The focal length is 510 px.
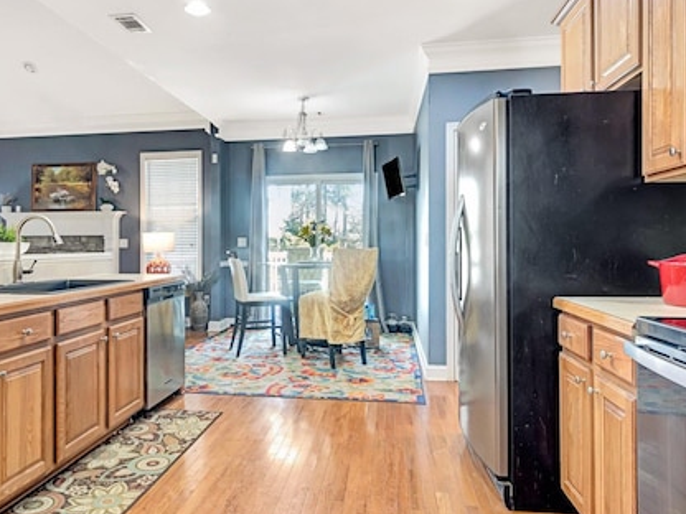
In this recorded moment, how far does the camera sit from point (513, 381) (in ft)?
7.23

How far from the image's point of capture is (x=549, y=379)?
2.19 m

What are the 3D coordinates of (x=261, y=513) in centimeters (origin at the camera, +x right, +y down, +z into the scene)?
(-34, 106, 210)

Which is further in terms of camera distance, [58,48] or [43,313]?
[58,48]

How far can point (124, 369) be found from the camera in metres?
2.87

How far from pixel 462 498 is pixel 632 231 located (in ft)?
4.40

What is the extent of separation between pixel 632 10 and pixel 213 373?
375 cm

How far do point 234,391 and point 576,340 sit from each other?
260 cm

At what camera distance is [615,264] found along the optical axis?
2149 mm

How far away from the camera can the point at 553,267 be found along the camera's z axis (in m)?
2.18

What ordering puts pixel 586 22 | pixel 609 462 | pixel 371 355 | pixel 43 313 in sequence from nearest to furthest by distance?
pixel 609 462 → pixel 43 313 → pixel 586 22 → pixel 371 355

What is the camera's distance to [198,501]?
2.18m

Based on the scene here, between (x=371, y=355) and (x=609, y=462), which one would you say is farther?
(x=371, y=355)

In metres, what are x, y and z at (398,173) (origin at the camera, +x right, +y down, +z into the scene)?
(0.64, -0.98, 6.03)

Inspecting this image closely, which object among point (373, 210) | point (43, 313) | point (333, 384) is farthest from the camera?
point (373, 210)

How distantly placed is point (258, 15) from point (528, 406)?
9.76 ft

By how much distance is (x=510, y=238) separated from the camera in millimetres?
2192

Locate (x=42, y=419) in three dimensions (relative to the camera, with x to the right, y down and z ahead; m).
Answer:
(-1.31, 0.70, 2.15)

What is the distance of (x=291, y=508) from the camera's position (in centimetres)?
214

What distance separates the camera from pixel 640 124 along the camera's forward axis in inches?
84.3

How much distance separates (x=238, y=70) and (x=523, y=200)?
3.33 m

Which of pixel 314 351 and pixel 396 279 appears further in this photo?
pixel 396 279

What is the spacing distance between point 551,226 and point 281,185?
515cm
